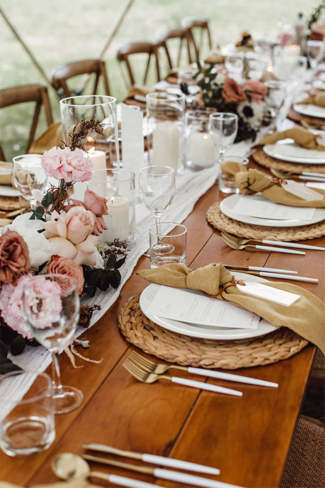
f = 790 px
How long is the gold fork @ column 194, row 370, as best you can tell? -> 0.23 meters.
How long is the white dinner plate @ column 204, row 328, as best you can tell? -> 0.22 meters.
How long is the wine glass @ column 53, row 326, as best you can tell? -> 0.20 meters.
